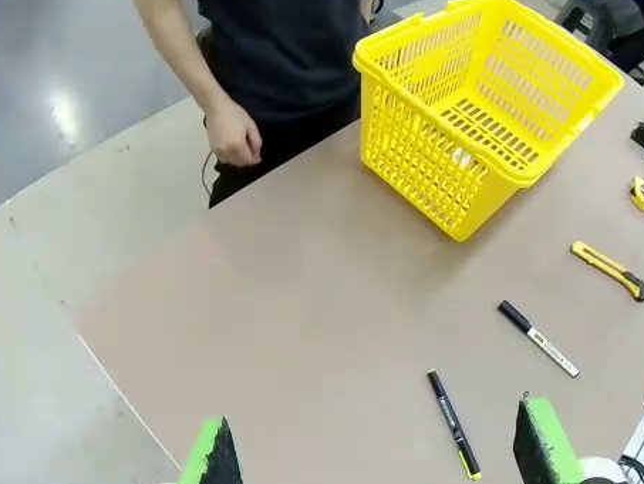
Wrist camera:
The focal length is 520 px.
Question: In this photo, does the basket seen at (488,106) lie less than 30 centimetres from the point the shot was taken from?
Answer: nope

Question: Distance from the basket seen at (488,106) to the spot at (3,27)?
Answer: approx. 256 centimetres

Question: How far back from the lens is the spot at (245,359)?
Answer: approx. 55 centimetres

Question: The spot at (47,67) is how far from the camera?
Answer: approx. 205 centimetres

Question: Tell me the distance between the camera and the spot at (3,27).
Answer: approx. 220 centimetres

